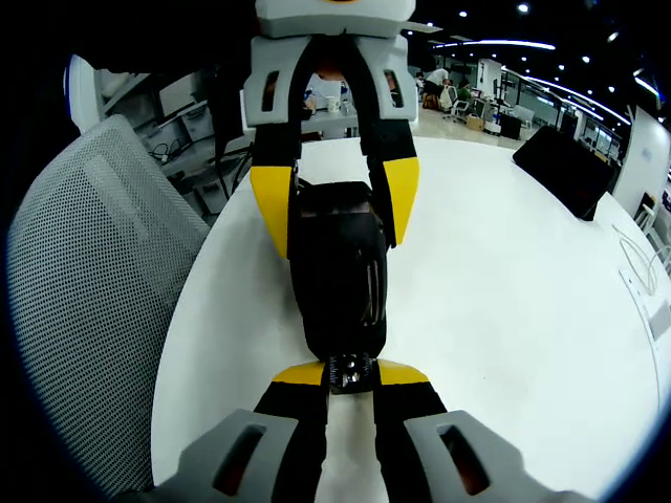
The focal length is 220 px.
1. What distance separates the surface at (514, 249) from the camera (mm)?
~181 millimetres
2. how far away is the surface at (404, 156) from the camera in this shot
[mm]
~103 millimetres
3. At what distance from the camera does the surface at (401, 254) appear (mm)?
~187 millimetres
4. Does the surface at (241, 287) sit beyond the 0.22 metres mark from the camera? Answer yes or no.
no
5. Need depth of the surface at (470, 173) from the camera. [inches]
~11.8 inches
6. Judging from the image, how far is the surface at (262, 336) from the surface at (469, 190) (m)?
~0.298 metres
